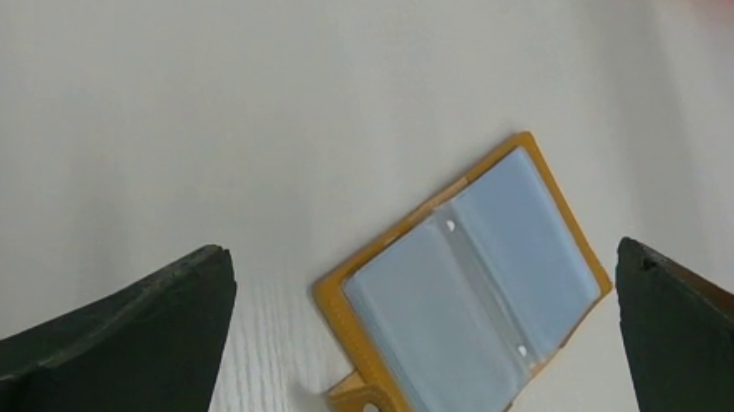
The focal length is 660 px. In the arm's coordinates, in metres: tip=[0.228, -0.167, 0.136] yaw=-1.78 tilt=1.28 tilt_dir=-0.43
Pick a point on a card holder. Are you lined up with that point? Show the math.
Card holder: at (454, 307)
Going straight down, the gripper lands at: (226, 315)
Error right in the picture ~ 0.103 m
Error up in the picture ~ 0.012 m
Picture right, in the arm's axes = (cos(yaw), sin(yaw)) = (cos(-1.78), sin(-1.78)) = (-0.208, -0.978)
Picture up, in the arm's axes = (-sin(yaw), cos(yaw)) = (0.978, -0.208)
Move = error right * picture right + error up * picture up = 0.103 * (-0.208, -0.978) + 0.012 * (0.978, -0.208) = (-0.010, -0.103) m
Goal = tip + move = (0.228, -0.167) + (-0.010, -0.103) = (0.218, -0.270) m
Distance to move = sqrt((-0.010)**2 + (-0.103)**2) = 0.103 m
Lined up (within 0.02 m)? 0.103 >= 0.02, so no
